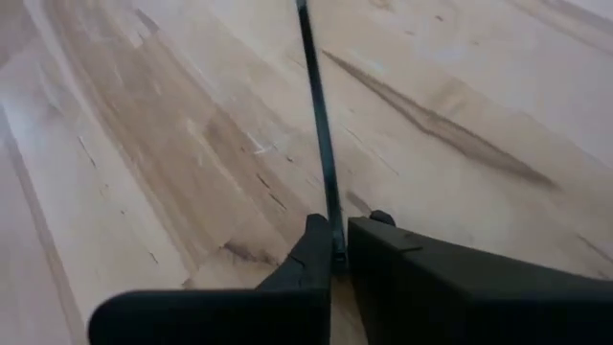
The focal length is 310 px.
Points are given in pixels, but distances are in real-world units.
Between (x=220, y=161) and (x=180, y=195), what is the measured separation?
0.020 metres

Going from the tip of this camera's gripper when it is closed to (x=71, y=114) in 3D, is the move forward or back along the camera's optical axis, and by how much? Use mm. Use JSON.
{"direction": "forward", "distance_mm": 31}

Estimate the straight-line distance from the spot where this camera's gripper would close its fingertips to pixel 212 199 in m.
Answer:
0.046

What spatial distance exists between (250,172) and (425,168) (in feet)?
0.193

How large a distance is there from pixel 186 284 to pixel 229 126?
58mm

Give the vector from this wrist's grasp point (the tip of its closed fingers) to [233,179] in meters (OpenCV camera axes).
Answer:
(-0.037, -0.017, 0.002)

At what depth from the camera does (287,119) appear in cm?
11.2

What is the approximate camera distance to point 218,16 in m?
0.134

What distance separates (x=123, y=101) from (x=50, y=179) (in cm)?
4.6

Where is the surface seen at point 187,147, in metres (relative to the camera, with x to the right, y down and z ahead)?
(-0.047, -0.011, 0.120)

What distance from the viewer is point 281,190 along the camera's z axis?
106 mm

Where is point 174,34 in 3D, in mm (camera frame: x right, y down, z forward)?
(-60, -63, 138)

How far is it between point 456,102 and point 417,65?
19 millimetres

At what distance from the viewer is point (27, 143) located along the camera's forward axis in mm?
142

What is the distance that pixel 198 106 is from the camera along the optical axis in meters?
0.124

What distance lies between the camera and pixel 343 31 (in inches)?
4.60

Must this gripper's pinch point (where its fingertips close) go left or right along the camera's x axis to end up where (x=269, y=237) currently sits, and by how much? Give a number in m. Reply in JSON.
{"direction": "left", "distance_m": 0.023}

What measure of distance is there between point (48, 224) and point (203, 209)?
0.235ft

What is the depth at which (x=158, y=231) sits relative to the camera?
113 mm

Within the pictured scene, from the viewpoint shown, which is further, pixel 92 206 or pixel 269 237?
pixel 92 206

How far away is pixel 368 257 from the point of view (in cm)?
7.7

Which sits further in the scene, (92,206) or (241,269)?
(92,206)

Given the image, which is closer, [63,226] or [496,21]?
[496,21]

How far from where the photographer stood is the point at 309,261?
0.233ft

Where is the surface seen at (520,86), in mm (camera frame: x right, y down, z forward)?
(66, -27, 96)
